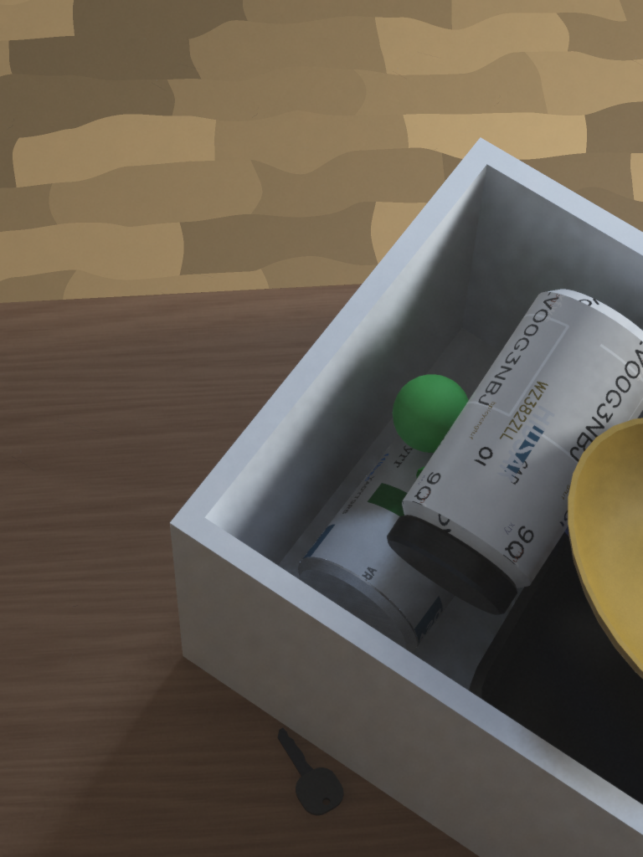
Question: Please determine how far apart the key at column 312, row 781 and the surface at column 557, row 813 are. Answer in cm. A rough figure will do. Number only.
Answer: 17

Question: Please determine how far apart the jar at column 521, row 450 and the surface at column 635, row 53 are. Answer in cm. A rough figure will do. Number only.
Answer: 119

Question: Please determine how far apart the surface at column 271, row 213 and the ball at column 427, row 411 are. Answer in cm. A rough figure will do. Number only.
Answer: 98

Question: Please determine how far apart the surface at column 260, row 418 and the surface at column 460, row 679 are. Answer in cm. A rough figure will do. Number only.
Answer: 21

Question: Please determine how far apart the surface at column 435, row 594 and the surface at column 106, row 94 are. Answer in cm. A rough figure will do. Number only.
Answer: 111

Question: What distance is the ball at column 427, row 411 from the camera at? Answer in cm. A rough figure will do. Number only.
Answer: 113

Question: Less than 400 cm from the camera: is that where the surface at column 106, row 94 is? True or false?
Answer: true

